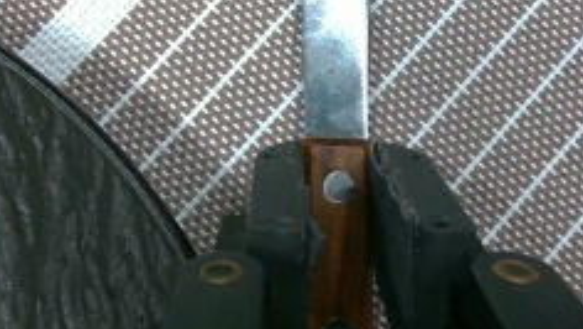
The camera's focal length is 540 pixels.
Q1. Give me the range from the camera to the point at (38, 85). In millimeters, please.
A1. Roughly 90 mm.

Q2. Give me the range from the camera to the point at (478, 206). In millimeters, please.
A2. Roughly 113 mm.

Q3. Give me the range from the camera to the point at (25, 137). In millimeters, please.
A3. Roughly 91 mm.

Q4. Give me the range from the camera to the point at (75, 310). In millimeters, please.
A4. Roughly 95 mm.

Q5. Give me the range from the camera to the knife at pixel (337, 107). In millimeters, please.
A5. Roughly 93 mm.

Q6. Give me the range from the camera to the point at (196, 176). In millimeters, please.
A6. Roughly 111 mm.

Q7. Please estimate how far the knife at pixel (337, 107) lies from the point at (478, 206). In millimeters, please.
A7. The distance is about 42 mm.

